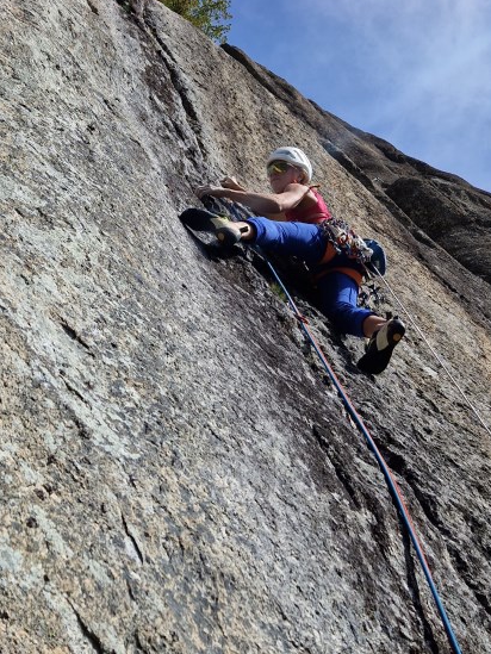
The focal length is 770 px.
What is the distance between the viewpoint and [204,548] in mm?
3526

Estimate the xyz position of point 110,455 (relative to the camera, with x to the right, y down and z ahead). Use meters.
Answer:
(-0.61, 0.57, 3.51)

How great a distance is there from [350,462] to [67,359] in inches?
81.6

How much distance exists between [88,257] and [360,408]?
2.35 m

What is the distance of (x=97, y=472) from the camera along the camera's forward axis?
11.1 feet

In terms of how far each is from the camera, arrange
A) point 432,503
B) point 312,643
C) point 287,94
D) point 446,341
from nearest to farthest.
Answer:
1. point 312,643
2. point 432,503
3. point 446,341
4. point 287,94

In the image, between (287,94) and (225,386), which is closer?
(225,386)

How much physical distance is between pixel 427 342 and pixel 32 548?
5308 mm

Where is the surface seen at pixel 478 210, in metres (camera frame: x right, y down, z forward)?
(3.89, -1.97, 12.80)

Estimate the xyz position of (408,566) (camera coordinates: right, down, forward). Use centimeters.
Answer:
(92, 135, 458)

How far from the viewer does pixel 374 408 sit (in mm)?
5860

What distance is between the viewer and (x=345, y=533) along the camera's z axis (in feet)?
14.4

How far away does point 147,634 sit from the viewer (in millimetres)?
3027

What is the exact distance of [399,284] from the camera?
8512mm

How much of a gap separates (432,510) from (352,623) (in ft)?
4.90

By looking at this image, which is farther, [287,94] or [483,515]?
[287,94]

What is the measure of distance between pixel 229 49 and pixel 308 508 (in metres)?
9.97

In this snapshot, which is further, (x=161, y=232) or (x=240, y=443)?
(x=161, y=232)

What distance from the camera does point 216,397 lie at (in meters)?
4.46

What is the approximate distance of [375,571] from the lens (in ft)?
14.2

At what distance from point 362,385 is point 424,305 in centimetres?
271

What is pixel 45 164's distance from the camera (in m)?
5.01

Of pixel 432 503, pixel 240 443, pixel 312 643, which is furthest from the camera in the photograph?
pixel 432 503
